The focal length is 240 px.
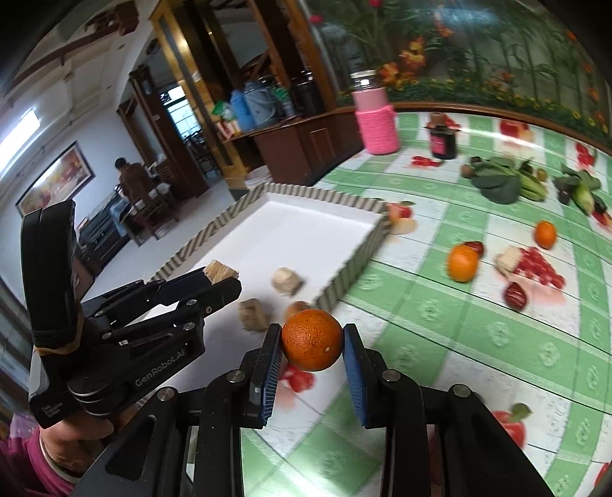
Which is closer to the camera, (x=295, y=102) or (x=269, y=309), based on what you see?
(x=269, y=309)

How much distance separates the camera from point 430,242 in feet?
0.78

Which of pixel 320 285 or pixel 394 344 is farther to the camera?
pixel 320 285

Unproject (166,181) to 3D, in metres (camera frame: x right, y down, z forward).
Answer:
(-2.301, -1.478, 3.139)

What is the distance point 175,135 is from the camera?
106.38 inches

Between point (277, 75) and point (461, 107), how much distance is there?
1247mm

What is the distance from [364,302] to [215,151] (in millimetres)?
2345

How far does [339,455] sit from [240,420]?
112mm

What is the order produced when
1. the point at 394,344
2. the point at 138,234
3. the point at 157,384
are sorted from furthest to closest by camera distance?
the point at 138,234
the point at 394,344
the point at 157,384

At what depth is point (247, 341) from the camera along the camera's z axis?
8.46 inches

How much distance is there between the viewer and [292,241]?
0.30 meters

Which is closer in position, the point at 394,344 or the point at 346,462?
the point at 346,462

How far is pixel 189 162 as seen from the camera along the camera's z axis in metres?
3.04

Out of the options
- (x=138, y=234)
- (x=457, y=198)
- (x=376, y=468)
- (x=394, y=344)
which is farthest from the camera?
(x=138, y=234)

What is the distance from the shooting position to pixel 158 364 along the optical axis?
0.307 feet

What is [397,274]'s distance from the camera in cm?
22.4

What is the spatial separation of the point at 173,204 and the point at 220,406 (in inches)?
142.83

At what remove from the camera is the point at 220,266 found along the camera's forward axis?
0.582 ft

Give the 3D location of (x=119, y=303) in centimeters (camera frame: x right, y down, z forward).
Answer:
(-14.1, 2.4, 13.3)

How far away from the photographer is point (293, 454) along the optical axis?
13.6cm

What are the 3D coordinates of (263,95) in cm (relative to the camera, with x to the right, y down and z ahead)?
(-28.8, -114.7, 119.3)

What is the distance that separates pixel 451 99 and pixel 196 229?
8.363 ft

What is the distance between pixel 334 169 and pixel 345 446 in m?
0.45
